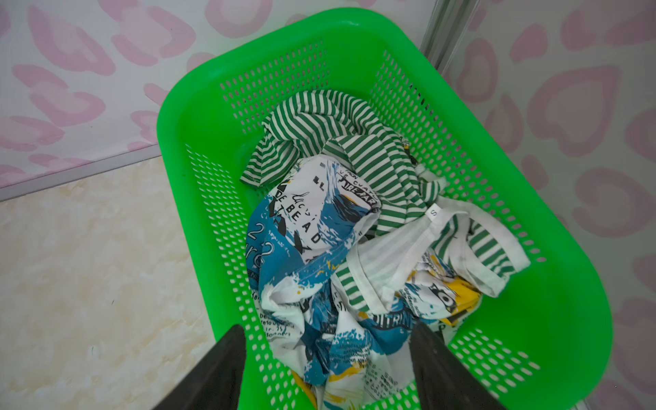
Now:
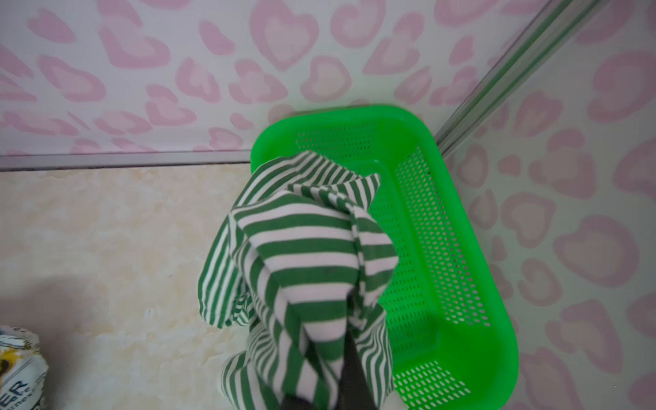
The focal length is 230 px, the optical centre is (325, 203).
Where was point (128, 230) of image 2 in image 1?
[62, 258]
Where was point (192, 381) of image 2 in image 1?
out of view
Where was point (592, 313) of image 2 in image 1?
out of view
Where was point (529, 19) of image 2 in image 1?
out of view
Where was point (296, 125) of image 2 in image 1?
[215, 73]
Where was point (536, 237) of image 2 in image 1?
[592, 134]
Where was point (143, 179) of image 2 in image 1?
[73, 195]
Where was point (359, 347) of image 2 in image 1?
moved
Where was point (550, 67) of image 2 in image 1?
out of view
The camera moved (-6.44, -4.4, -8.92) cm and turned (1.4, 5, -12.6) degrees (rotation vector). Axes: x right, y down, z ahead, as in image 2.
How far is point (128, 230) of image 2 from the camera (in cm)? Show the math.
Same point in image 1: (62, 258)
Lens distortion: small
With the camera's turn undone = (62, 258) rotated by (-1.4, -5, 12.6) degrees = (2, 202)
Parallax in x = 2 - 128 = -126 px
Pixels from centre = 2 - 325 = -323 px
Depth = (focal length × move right - pixels from centre × move ahead) / parallax = (230 × (-6.44) - (-323) × (-8.92)) / (-126) = (-1481.2 - 2881.16) / (-126) = -4362.36 / (-126) = 34.6 cm
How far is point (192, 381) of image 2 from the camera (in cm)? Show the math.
Same point in image 1: out of view, so can't triangulate
Estimated depth ≈ 29.5 cm
